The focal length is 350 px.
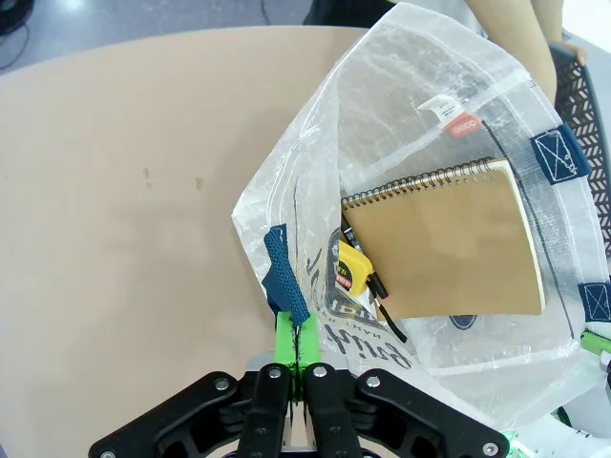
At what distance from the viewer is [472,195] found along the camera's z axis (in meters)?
0.235

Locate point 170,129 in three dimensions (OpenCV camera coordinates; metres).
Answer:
(-0.147, -0.114, 0.347)

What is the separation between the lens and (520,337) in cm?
27.2

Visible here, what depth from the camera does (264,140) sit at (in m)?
0.370

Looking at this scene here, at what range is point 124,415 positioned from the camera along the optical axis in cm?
32.2

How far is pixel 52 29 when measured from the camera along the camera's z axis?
1.081 m

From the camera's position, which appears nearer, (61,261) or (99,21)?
(61,261)

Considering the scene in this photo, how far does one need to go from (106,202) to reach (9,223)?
0.137 meters

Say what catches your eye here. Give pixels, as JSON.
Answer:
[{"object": "navy strap", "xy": [285, 273]}]

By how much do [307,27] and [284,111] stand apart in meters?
0.124

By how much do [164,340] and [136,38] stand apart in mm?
1363

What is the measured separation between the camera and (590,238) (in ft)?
0.589

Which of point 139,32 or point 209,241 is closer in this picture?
point 209,241

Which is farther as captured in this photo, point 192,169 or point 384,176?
point 192,169

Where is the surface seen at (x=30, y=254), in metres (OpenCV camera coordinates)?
(-0.311, 0.023, 0.305)

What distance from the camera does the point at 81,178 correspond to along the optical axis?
1.061 ft

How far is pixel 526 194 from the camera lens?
0.209 meters

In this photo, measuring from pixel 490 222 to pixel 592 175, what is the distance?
30.8 cm
